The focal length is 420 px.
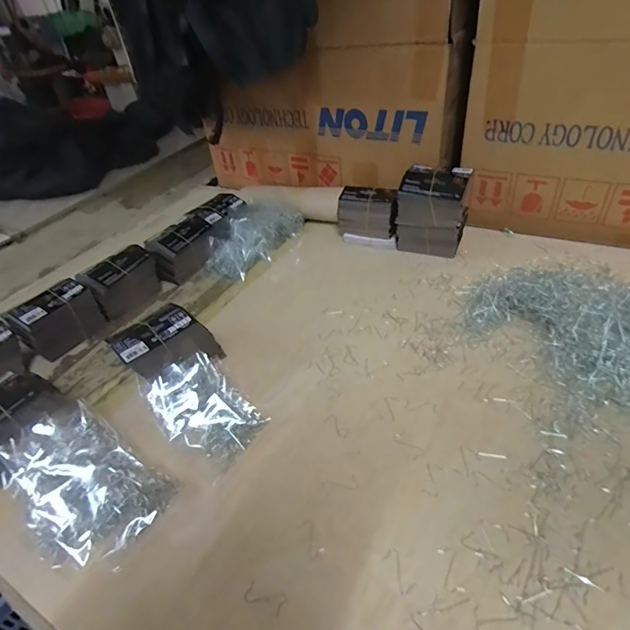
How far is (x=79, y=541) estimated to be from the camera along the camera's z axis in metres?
0.391

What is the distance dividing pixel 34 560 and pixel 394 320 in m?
0.482

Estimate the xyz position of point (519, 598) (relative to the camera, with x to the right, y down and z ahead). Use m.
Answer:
(0.163, 0.226, 0.331)

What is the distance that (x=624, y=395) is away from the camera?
0.452 m

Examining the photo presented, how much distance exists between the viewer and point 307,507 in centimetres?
40.1

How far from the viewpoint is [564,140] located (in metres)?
0.631

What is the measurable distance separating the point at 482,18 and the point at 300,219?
42.3 cm

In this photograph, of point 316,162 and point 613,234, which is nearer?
point 613,234

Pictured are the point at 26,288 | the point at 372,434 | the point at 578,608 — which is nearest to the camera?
the point at 578,608

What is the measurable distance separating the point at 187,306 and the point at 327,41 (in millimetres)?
491

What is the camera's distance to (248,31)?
680 millimetres

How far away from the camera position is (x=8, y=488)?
433 millimetres

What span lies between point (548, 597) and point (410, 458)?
152 millimetres

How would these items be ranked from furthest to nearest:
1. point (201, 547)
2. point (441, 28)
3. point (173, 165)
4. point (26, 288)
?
point (173, 165), point (26, 288), point (441, 28), point (201, 547)

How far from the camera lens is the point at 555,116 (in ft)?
2.026

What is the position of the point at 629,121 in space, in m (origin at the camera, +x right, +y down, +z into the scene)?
(0.437, -0.268, 0.576)

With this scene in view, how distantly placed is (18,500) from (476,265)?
67.8 cm

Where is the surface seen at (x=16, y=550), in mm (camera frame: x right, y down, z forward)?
(-284, 224, 395)

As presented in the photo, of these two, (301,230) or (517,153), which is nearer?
(517,153)

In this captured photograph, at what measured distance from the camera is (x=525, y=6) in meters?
0.552

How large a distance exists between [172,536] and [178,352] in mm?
205

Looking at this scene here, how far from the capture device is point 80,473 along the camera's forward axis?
1.379ft

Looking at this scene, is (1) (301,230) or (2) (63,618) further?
(1) (301,230)
